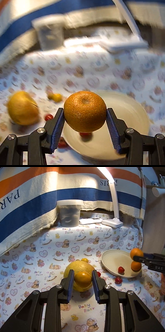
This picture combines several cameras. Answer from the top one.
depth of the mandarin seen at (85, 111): 10.0 cm
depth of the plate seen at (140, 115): 22.1 cm
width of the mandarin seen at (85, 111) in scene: 4.6 cm
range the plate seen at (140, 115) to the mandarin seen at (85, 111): 18.7 cm
